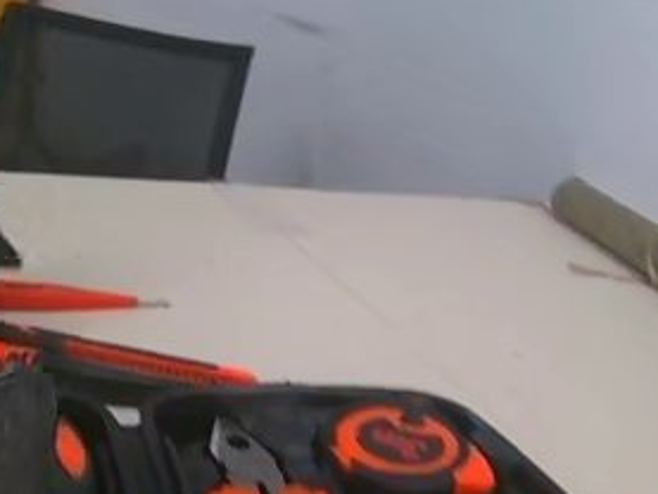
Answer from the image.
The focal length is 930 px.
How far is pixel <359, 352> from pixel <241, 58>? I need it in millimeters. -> 809 millimeters
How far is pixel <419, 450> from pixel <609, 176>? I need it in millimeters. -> 587 millimeters
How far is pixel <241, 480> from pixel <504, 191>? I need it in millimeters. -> 719 millimeters
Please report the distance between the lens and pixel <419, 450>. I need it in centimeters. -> 33.9 centimeters
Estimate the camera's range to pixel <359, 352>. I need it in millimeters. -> 499 millimeters
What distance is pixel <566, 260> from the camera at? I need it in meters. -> 0.742 meters
